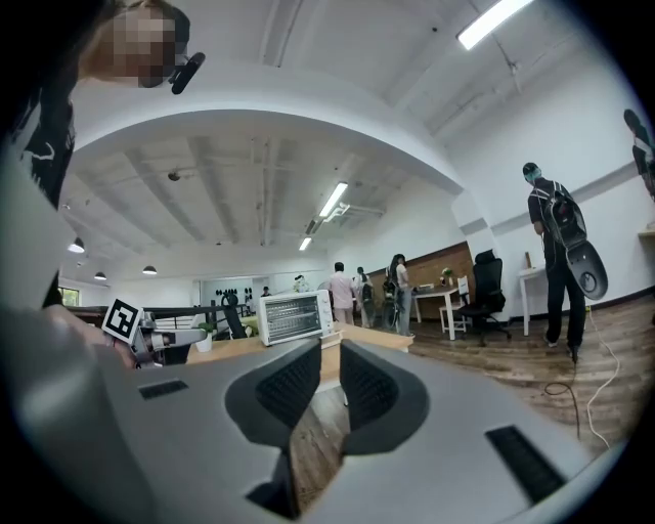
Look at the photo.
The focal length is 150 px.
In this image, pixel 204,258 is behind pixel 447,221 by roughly 2.61 meters.
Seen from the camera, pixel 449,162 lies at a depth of 1.87 meters.
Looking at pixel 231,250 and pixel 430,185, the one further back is pixel 231,250.
